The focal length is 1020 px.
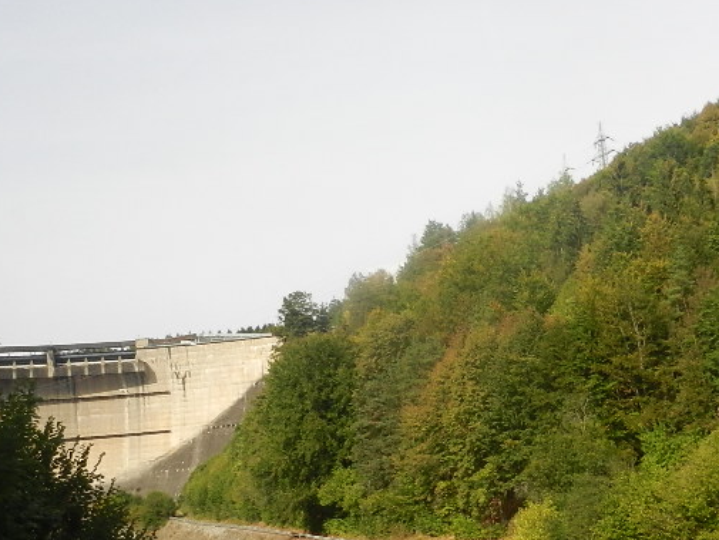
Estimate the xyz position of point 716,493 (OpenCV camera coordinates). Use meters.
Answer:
(12.65, 7.92, 34.84)

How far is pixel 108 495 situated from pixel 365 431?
5071 cm

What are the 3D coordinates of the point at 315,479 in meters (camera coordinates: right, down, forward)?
(-2.84, 13.73, 66.33)

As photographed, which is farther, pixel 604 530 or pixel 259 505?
pixel 259 505

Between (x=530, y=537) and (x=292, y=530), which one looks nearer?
(x=530, y=537)

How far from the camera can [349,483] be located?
6435cm

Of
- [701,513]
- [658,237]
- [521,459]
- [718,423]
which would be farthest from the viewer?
[658,237]

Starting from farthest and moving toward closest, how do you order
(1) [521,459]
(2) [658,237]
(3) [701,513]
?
(2) [658,237], (1) [521,459], (3) [701,513]

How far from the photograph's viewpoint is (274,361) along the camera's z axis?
74.2 metres

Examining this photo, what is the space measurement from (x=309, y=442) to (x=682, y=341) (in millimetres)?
26445

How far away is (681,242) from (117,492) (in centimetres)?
4727

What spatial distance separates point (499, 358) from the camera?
2205 inches

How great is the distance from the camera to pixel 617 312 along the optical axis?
5390 cm

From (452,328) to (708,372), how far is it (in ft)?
91.0

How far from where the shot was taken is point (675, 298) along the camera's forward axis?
54.0 m

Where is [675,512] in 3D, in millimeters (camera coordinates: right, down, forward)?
(11038, 8454, 34427)

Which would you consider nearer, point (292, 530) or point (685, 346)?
point (685, 346)

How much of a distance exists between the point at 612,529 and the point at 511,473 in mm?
17766

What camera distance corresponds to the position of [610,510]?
1465 inches

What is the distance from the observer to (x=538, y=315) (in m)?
63.9

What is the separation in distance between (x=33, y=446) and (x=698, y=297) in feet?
143

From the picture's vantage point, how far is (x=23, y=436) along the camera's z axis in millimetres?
14055

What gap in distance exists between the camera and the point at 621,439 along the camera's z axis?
50806 millimetres
